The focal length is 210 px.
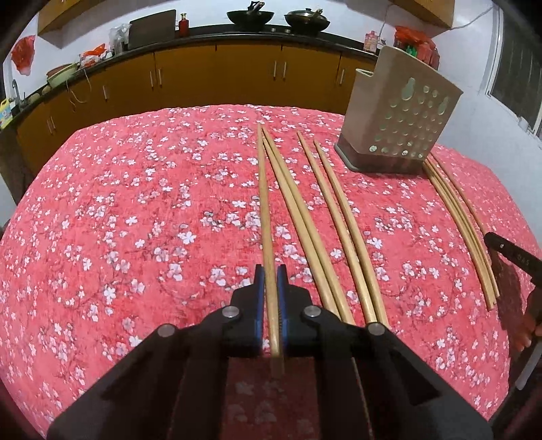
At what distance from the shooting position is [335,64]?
0.988 m

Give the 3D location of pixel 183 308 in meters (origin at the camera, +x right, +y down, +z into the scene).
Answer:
(-0.052, 0.053, 0.110)

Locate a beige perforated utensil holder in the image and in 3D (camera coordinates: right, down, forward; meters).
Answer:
(400, 118), at (0.133, -0.104, 0.163)

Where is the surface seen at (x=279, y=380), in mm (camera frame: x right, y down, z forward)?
(5, 88, 89)

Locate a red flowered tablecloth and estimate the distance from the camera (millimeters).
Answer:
(136, 220), 146 millimeters

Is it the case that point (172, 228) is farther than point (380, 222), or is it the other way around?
point (380, 222)

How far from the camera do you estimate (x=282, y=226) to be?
15.7 cm

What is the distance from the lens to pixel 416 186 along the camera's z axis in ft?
0.708

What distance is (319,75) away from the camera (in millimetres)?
1053

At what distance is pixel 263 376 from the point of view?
9.0 centimetres

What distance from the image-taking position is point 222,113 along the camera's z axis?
10.80 inches

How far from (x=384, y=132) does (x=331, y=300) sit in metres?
0.171

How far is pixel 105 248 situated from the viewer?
4.94 inches

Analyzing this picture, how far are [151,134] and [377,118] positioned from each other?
275mm

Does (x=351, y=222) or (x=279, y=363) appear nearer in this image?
(x=279, y=363)

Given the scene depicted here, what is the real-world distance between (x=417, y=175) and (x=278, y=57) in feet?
3.796

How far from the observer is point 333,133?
0.267 metres

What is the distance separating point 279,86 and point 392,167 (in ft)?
3.860
